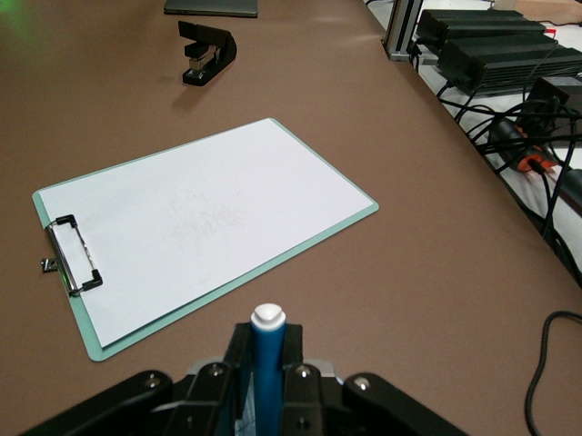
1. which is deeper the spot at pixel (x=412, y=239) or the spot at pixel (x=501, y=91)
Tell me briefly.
The spot at pixel (x=501, y=91) is farther.
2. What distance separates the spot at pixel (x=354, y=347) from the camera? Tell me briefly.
That's 282mm.
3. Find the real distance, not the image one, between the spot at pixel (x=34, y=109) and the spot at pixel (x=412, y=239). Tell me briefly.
approx 527mm
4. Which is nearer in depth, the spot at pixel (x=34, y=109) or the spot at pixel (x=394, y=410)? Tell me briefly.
Should be the spot at pixel (x=394, y=410).
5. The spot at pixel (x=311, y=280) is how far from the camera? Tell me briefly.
323mm, roughly.
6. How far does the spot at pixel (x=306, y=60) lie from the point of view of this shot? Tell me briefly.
Approximately 666mm.
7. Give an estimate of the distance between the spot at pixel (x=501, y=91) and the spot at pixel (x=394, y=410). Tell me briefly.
Around 706mm.
